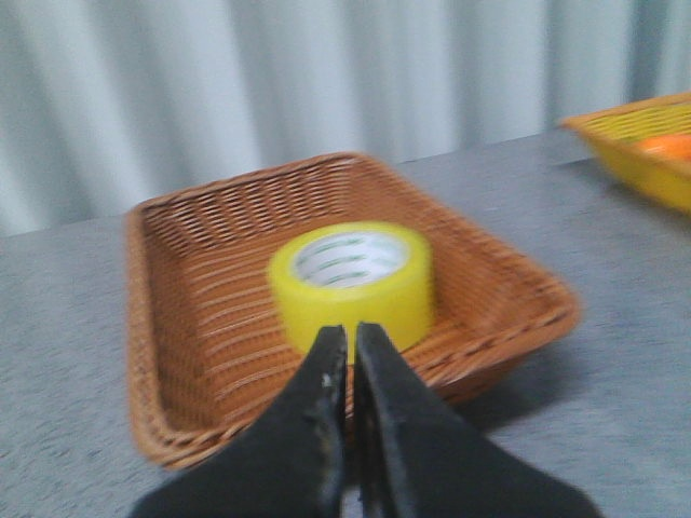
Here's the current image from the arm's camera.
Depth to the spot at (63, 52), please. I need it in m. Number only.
0.585
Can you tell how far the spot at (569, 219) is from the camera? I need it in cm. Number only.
50.0
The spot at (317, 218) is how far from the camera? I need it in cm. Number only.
53.5
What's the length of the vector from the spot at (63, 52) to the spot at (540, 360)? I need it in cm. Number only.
56.9
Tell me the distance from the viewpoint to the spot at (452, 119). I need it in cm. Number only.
71.4
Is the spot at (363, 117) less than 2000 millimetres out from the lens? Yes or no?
Yes.
